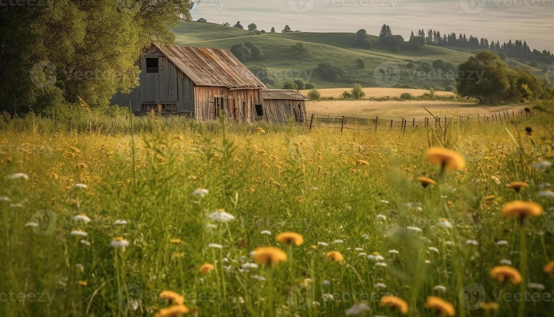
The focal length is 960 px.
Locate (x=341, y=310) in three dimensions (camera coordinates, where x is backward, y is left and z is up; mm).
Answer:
(-7762, -522, -1228)

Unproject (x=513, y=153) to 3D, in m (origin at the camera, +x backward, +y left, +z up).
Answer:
(-10.84, -2.67, 0.05)

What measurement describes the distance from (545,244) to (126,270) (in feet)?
10.4

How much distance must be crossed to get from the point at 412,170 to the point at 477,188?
8.61 ft

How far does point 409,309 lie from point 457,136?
447 inches

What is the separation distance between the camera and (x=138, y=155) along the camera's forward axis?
17547 millimetres

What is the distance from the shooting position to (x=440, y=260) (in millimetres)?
9148

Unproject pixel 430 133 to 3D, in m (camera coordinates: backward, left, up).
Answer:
(-28.91, -4.61, 0.74)

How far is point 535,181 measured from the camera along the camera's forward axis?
28.9ft

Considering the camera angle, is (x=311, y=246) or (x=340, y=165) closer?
(x=311, y=246)

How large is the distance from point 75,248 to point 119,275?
1.67 ft

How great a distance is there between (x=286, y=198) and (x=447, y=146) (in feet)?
14.9

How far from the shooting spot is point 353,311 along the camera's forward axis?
5352 millimetres

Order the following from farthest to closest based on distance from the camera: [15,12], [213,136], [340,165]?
1. [15,12]
2. [213,136]
3. [340,165]

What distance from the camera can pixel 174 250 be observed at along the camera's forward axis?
8023 millimetres

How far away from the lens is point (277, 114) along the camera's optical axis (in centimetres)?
7262

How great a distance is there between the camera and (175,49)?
59.3m

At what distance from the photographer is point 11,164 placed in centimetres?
699

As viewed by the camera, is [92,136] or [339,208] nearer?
[339,208]

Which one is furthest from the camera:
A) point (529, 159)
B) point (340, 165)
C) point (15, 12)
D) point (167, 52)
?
point (167, 52)

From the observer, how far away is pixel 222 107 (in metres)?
60.5

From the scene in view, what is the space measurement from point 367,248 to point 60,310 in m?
4.38

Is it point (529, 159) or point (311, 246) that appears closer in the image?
point (311, 246)
